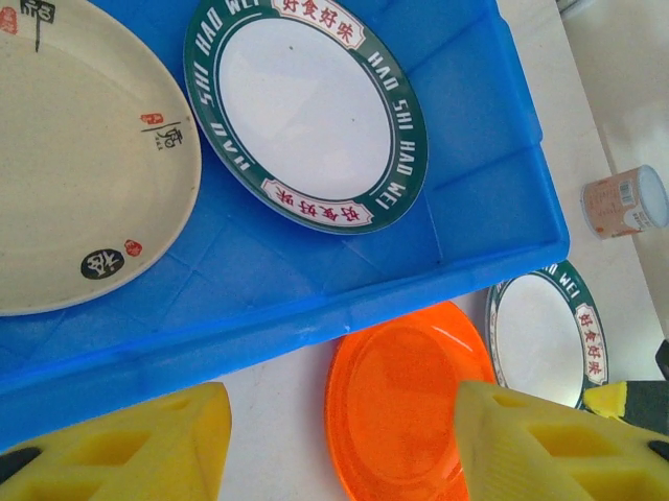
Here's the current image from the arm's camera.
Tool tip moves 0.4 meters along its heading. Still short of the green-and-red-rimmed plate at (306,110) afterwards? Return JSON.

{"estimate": false}

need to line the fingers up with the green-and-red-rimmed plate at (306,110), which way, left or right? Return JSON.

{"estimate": "left"}

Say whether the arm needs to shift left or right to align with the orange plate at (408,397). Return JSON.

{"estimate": "right"}

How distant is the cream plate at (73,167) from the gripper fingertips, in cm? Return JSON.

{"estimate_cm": 17.2}

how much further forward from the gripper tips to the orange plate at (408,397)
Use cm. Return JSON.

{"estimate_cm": 13.9}

